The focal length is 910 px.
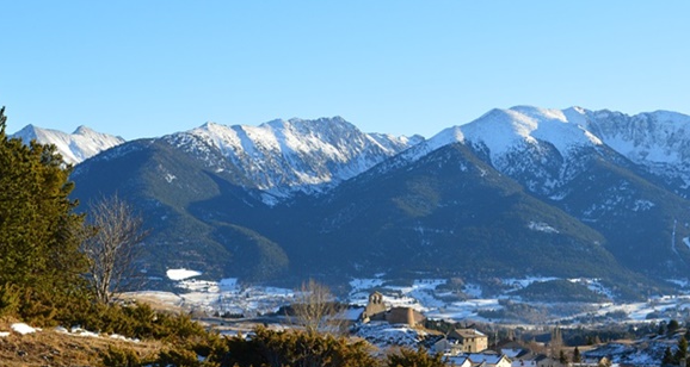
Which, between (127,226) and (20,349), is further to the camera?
(127,226)

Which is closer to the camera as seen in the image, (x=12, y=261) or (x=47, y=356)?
(x=47, y=356)

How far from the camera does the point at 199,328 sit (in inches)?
1208

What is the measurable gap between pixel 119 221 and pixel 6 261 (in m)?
19.2

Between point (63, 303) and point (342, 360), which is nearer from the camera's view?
point (342, 360)

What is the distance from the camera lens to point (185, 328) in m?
30.1

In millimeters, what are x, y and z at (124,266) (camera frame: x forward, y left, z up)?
(46149, 11165, -4208)

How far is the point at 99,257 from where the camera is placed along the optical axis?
4332 cm

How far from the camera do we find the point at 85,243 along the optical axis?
43465 millimetres

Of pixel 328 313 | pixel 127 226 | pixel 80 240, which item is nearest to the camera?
pixel 80 240

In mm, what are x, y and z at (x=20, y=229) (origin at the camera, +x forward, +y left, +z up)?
(26488, 9412, -1336)

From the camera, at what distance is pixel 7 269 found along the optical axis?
26362 mm

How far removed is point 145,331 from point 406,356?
30.5ft

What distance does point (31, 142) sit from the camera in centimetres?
3334

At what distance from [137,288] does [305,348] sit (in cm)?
3335

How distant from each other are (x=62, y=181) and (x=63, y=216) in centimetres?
154

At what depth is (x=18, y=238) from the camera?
26531 millimetres

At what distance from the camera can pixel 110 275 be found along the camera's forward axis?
43.3 meters

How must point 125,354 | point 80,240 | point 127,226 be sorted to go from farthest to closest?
point 127,226 → point 80,240 → point 125,354

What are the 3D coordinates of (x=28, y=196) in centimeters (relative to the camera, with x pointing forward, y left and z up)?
(2667, 926, -37)

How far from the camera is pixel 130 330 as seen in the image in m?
27.9

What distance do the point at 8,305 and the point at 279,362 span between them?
6.84 metres

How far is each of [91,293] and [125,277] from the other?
1256 cm
